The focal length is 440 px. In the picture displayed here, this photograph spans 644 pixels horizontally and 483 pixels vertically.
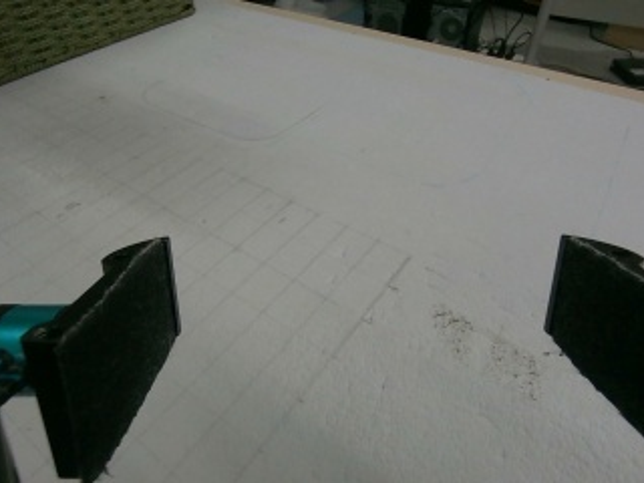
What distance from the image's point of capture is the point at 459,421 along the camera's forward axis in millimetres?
167

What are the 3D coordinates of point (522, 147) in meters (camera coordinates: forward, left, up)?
(0.304, -0.139, 0.065)

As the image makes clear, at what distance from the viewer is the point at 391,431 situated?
165mm

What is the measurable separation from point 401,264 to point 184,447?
0.427ft

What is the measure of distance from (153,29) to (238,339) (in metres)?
0.425

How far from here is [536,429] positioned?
0.544 feet

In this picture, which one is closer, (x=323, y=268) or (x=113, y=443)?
(x=113, y=443)

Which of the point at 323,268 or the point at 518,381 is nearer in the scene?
the point at 518,381

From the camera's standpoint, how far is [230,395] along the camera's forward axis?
0.175 m

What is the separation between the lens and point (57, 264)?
22.5cm

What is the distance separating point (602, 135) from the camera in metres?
0.316

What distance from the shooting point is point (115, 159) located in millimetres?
294

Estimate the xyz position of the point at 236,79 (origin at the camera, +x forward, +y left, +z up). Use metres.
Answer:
(0.385, 0.076, 0.144)

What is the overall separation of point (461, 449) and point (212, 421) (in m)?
0.094

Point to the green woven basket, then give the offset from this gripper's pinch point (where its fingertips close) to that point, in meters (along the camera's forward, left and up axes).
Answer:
(11, 35), offset (0.256, 0.275, 0.186)

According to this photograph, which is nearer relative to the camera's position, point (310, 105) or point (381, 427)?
point (381, 427)

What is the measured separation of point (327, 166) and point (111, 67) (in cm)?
25.9

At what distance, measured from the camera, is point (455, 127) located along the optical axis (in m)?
0.323
